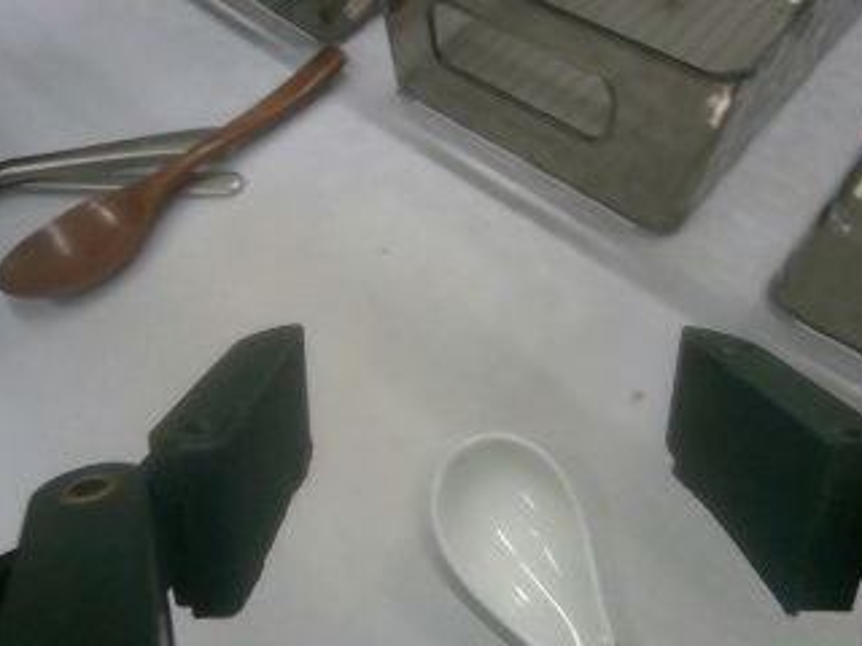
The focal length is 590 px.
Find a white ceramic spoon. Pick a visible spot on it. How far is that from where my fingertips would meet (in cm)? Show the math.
Where the fingertips would meet: at (482, 357), depth ≈ 11.2 cm
White ceramic spoon: at (526, 539), depth ≈ 18.4 cm
Ahead = object depth - fingertip depth = 18.4 - 11.2 = 7.2 cm
Right of the fingertips ≈ 2.0 cm
Down from the fingertips ≈ 6.1 cm
Total distance = sqrt(ahead^2 + right^2 + down^2) = sqrt(7.2^2 + 2.0^2 + 6.1^2) = 9.6 cm
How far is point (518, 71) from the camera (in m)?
0.276
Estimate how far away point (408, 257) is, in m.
0.238
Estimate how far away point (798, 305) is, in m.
0.201
